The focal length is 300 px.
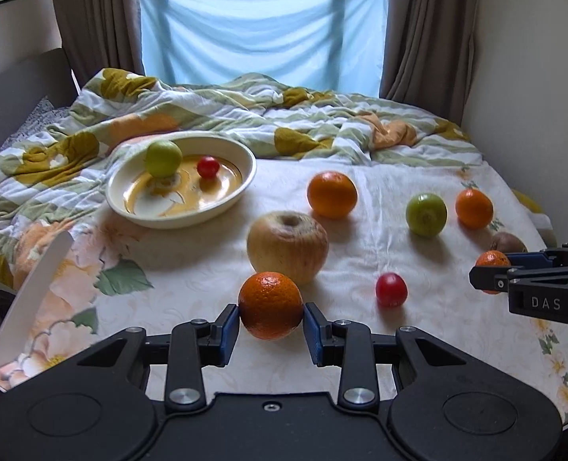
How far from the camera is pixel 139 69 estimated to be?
122.6cm

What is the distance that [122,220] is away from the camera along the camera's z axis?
32.3cm

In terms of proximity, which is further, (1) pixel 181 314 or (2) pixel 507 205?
(2) pixel 507 205

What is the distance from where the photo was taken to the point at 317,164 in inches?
17.10

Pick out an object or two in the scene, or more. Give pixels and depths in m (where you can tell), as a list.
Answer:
- green fruit (163, 158): 0.357 m
- small mandarin (270, 305): 0.133 m
- cream oval dish (141, 212)
- red cherry tomato (208, 167): 0.366 m
- large wrinkled apple (286, 247): 0.230 m
- green apple (426, 214): 0.303 m

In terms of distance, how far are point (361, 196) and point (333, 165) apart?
8.5 centimetres

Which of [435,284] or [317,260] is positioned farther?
[435,284]

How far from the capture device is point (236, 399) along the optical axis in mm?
60

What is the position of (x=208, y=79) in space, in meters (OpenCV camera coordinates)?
(-0.404, -0.832, 1.426)

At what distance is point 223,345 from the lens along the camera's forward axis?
101mm

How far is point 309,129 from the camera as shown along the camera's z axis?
0.936m

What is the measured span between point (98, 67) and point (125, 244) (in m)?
1.438

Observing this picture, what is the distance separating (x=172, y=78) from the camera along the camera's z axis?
1.416 metres

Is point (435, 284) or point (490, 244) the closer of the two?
point (435, 284)

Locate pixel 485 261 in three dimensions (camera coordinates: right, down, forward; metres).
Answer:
(0.160, 0.023, 0.194)

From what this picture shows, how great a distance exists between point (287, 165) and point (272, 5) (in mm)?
1270

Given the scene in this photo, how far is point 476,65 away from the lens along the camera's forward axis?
1003 millimetres

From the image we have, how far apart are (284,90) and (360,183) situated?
980 millimetres
